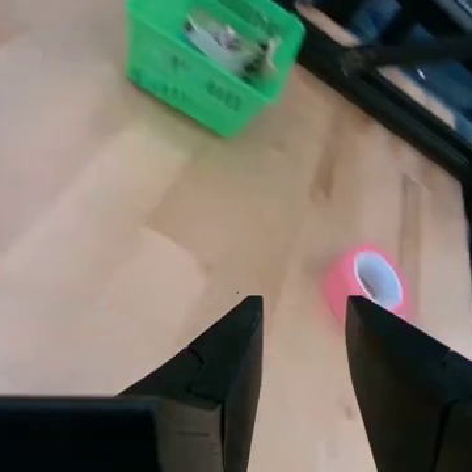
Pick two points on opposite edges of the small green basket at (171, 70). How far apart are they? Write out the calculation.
Actual size ~ 12.3 cm
Edge pixels: (127, 68), (290, 68)
Size in pixels = 290 - 127 = 163 px
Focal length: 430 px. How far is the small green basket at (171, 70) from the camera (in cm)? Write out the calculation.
Distance from the camera = focal length * actual size / size in pixels = 430 * 12.3 / 163 = 32.4 cm
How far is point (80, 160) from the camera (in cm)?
26.0
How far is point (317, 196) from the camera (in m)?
0.36
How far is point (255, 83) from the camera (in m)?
0.34
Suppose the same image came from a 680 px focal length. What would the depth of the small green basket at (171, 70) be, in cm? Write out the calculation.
Distance from the camera = focal length * actual size / size in pixels = 680 * 12.3 / 163 = 51.3 cm
